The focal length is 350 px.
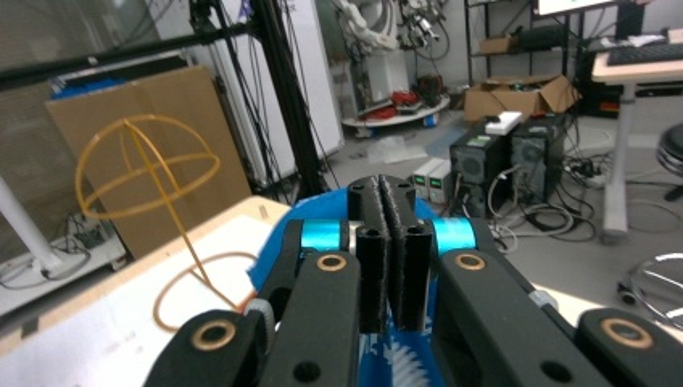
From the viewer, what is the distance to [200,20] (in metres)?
1.205

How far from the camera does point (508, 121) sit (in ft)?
5.146

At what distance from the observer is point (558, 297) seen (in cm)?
38.5

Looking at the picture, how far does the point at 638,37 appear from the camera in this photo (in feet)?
4.118

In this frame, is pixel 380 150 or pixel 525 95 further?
pixel 380 150

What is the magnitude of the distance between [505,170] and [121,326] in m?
1.565

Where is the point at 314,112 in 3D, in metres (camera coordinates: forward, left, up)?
(2.400, 0.184, 0.552)

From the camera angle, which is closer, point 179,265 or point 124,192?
point 179,265

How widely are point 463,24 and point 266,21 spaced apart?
225.6 centimetres

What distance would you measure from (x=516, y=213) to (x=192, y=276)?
58.18 inches

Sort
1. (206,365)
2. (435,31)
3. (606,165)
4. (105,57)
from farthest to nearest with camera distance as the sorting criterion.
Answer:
(435,31)
(606,165)
(105,57)
(206,365)

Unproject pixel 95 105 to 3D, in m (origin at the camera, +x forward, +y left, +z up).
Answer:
(1.609, 1.139, 0.403)

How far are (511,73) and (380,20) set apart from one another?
3.910 ft

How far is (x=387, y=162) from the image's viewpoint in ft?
8.083

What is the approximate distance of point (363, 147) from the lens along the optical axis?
111.21 inches

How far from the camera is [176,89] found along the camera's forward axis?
1.823 m

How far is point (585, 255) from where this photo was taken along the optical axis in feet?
4.244
